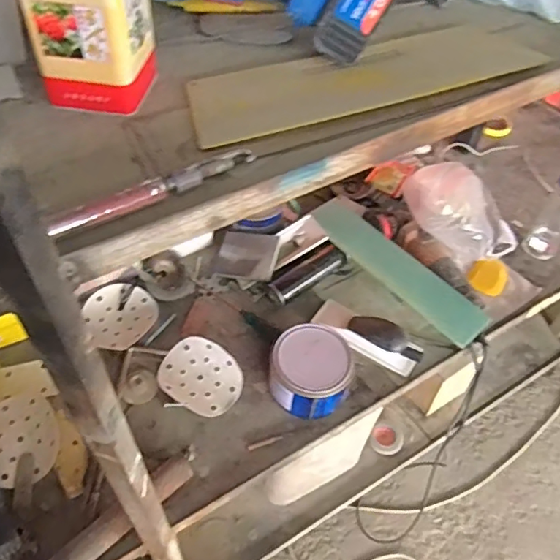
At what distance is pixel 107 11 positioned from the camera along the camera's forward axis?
14.70 inches

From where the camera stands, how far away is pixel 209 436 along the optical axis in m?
0.866

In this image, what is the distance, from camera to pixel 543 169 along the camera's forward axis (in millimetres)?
1316

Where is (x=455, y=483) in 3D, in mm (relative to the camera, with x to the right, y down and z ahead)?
(484, 564, 1495)

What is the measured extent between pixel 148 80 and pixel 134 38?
0.055 meters

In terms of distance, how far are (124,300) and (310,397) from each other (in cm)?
40.5

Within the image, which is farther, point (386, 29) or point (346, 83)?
point (386, 29)

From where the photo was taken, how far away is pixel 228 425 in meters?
0.872

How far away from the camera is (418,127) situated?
438mm

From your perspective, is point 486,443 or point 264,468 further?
point 486,443

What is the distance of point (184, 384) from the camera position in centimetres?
90.1

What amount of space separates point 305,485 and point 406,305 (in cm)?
50.9

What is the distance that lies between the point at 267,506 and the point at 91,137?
1099 millimetres

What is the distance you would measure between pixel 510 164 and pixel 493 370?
614 millimetres

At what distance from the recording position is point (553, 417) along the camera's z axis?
160.2cm

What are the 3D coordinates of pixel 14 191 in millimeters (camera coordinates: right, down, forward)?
(-135, -45, 257)

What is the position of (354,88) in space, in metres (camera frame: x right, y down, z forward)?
(0.069, -0.178, 0.479)

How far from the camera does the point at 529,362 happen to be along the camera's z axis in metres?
1.563

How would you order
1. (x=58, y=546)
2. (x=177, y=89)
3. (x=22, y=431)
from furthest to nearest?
1. (x=22, y=431)
2. (x=58, y=546)
3. (x=177, y=89)

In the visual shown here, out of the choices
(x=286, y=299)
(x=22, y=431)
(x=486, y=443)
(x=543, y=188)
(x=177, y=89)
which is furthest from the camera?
(x=486, y=443)

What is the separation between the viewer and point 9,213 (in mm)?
257

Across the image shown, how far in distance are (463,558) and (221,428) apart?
88.4 centimetres

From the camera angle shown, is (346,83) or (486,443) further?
(486,443)
